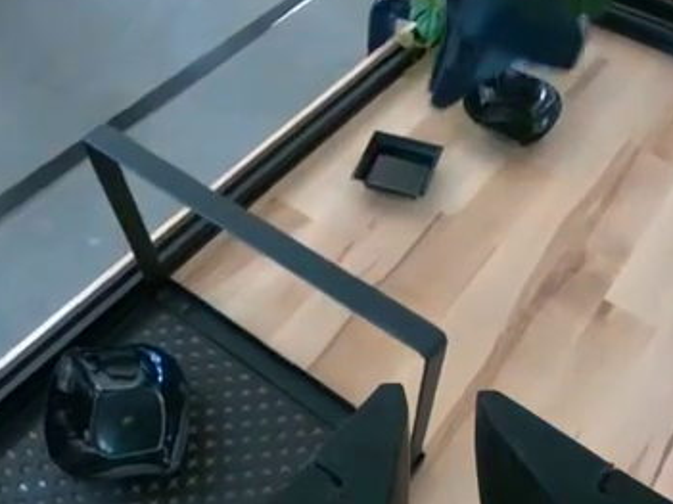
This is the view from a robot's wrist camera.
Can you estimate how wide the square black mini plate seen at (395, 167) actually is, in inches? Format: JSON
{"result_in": 2.4}

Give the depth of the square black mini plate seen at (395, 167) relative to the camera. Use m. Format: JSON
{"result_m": 0.526}

